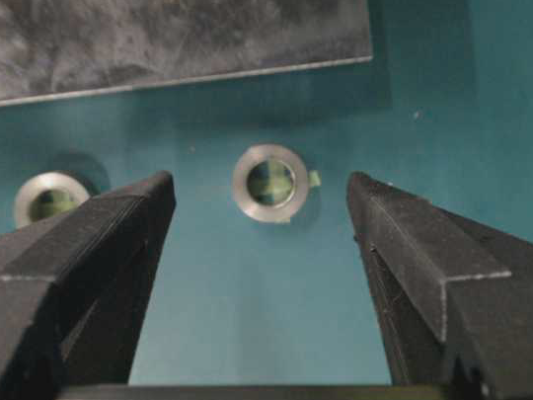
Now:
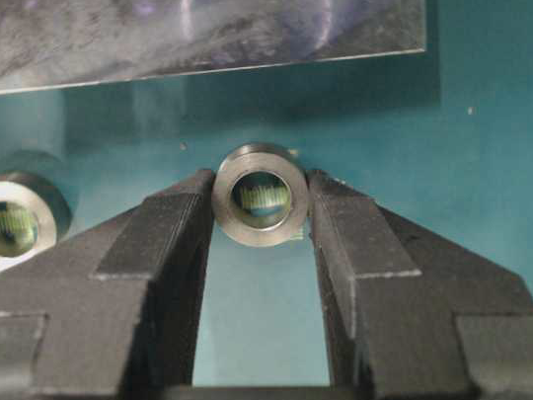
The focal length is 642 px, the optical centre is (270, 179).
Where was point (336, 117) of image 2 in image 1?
[313, 121]
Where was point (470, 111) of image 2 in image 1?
[416, 115]
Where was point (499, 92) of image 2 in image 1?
[439, 99]
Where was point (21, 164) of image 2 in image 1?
[67, 165]
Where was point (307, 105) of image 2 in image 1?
[290, 112]
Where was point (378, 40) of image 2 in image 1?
[337, 51]
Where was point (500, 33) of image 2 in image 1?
[436, 53]
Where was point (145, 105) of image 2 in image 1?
[164, 115]
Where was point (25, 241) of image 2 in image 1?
hidden
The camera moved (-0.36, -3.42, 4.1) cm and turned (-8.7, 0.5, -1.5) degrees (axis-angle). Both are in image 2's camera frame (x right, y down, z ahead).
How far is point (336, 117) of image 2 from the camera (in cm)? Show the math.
Same point in image 1: (313, 121)
Lens distortion: small
Corrected for the turn = (313, 121) rotated by (8.7, -0.5, 1.5) degrees = (311, 22)
Disparity in y = 22 - 117 = -95 px
Pixels from centre = 22 - 179 = -157 px
Depth = (focal length · move down - pixels from centre · move ahead) / disparity = (642 · (-3.42) - (-157) · 4.1) / (-95) = (-2195.64 - (-643.7)) / (-95) = -1551.94 / (-95) = 16.3 cm
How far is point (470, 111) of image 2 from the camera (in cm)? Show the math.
Same point in image 1: (416, 115)
Lens distortion: small
Corrected for the turn = (416, 115) rotated by (8.7, -0.5, 1.5) degrees = (417, 18)
Disparity in y = 18 - 111 = -93 px
Pixels from centre = 18 - 179 = -161 px
Depth = (focal length · move down - pixels from centre · move ahead) / disparity = (642 · (-3.42) - (-161) · 4.1) / (-93) = (-2195.64 - (-660.1)) / (-93) = -1535.54 / (-93) = 16.5 cm
